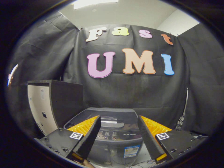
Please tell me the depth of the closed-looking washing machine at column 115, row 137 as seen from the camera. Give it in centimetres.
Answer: Roughly 23.1 cm.
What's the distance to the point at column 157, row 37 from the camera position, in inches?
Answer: Roughly 26.6 in from the viewpoint.
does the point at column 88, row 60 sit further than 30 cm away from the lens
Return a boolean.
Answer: True
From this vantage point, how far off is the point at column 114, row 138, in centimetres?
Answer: Depth: 23.0 cm.
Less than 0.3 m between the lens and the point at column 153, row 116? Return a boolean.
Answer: False
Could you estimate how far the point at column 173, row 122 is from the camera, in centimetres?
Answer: It's 59.5 cm away.
